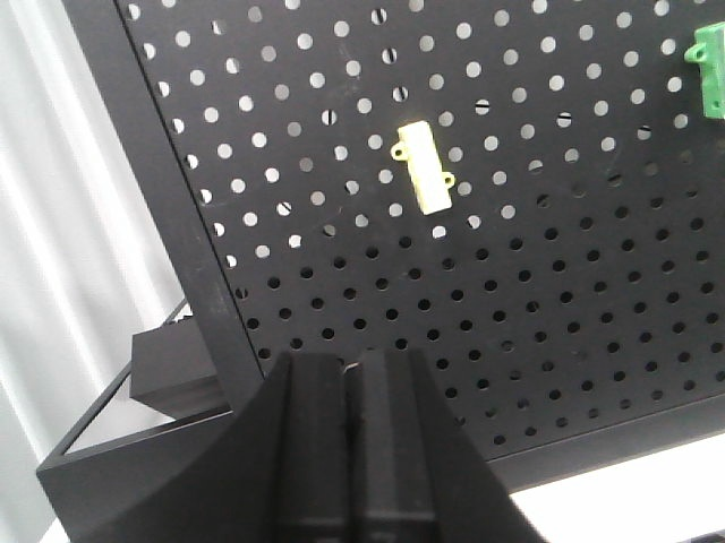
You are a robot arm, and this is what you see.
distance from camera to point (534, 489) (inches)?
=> It's 11.1 inches away.
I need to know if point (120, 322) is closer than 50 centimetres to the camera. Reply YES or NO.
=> NO
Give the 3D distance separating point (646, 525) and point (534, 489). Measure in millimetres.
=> It comes to 51 millimetres.
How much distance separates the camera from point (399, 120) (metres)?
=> Roughly 0.238 metres.
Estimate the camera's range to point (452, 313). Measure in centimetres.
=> 26.0 centimetres.
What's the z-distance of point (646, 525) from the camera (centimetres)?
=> I'd estimate 25.7 centimetres.
